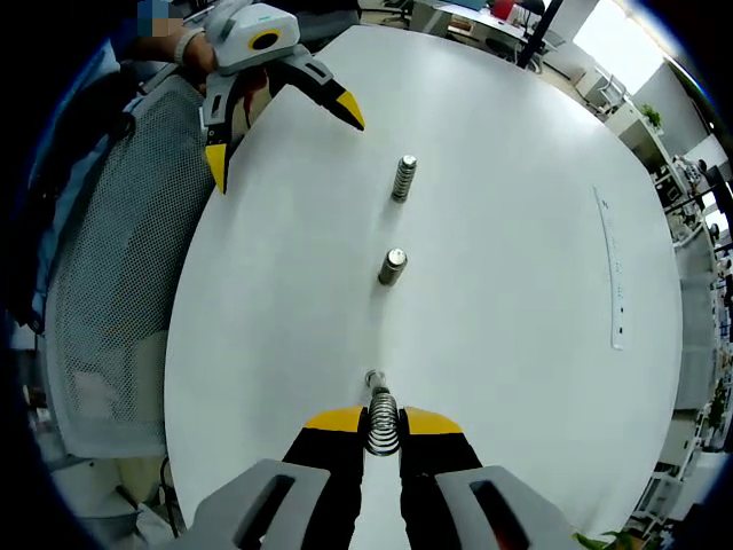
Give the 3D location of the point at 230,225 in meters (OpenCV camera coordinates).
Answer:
(-0.155, -0.070, 0.217)

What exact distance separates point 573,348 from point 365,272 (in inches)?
10.57

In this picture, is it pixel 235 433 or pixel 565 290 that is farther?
pixel 565 290

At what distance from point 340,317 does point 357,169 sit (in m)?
0.160

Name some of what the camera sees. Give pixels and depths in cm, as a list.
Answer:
- bare pin [373,378]: 19.4 cm
- held spring [383,421]: 9.7 cm

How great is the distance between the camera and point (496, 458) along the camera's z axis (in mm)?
193

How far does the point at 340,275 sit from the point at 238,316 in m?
0.106

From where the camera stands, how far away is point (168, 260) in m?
0.211

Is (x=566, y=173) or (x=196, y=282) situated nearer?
(x=196, y=282)

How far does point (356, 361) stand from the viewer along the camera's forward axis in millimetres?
204

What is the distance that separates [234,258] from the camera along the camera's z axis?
211 millimetres

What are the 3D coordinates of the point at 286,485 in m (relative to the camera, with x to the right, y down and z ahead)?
(-0.025, 0.055, 0.049)

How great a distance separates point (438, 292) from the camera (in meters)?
0.221

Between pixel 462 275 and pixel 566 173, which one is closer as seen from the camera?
pixel 462 275

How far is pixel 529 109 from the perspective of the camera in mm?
311

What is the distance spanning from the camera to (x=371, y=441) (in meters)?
0.086

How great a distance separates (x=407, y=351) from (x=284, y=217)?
175 millimetres

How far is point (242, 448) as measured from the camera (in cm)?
17.6
